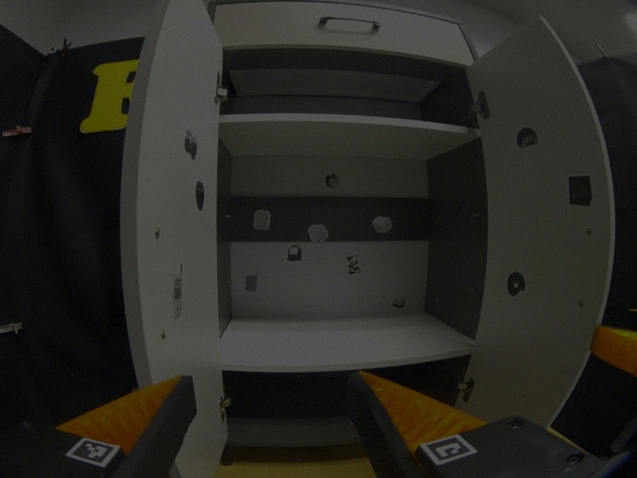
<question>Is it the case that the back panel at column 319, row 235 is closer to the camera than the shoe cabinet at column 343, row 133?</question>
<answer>No</answer>
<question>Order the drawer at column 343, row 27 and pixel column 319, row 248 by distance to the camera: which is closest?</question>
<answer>The drawer at column 343, row 27</answer>
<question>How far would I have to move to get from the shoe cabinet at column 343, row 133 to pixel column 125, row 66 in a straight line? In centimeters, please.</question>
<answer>Around 81.3 centimeters</answer>
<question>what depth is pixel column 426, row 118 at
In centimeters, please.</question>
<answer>Around 73.4 centimeters</answer>
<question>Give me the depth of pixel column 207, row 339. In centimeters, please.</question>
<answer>Around 40.9 centimeters</answer>
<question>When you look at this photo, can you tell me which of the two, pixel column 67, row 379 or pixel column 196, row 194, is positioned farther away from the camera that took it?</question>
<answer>Pixel column 67, row 379</answer>
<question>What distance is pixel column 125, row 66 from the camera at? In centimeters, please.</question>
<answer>Around 72.9 centimeters</answer>
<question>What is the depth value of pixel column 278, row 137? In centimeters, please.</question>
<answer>Around 57.5 centimeters</answer>
